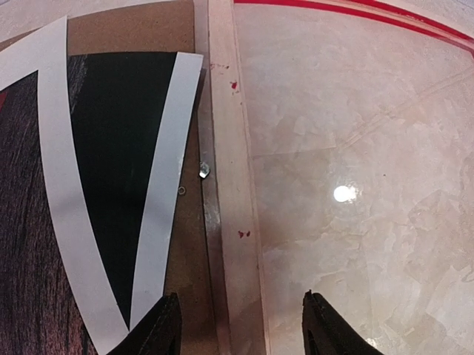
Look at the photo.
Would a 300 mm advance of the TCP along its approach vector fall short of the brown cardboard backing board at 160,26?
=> nope
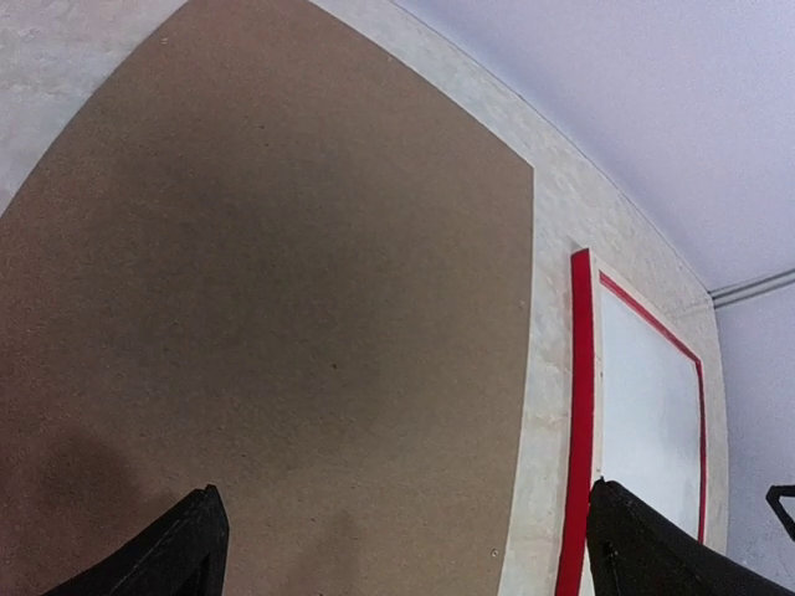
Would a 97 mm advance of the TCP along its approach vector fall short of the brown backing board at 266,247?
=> yep
